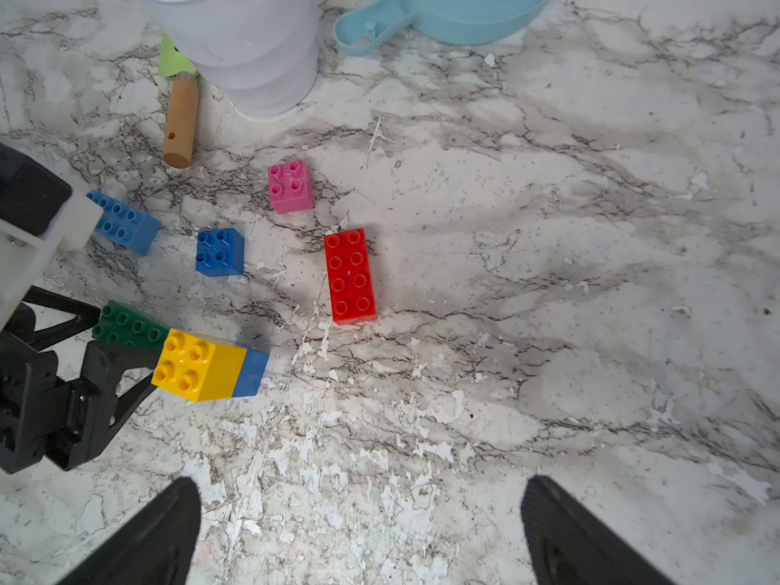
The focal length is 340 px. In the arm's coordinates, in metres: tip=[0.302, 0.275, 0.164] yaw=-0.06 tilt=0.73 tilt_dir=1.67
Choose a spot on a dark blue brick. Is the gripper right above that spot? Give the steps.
Dark blue brick: at (252, 372)
Spot straight below the gripper: (383, 439)
Gap right in the picture ≈ -0.093 m
Gap up in the picture ≈ 0.044 m
Picture right, in the arm's axes = (cos(yaw), sin(yaw)) = (cos(-0.06), sin(-0.06)) = (0.998, -0.060)
Picture up, in the arm's axes = (-sin(yaw), cos(yaw)) = (0.060, 0.998)
Move = gap right × picture right + gap up × picture up = -0.093 × (0.998, -0.060) + 0.044 × (0.060, 0.998) = (-0.090, 0.049) m
New position = tip + move = (0.302, 0.275) + (-0.090, 0.049) = (0.212, 0.324) m
Length of the move = √((-0.090)² + 0.049²) = 0.102 m
Lined up (within 0.02 m)? 0.102 ≥ 0.02, so no
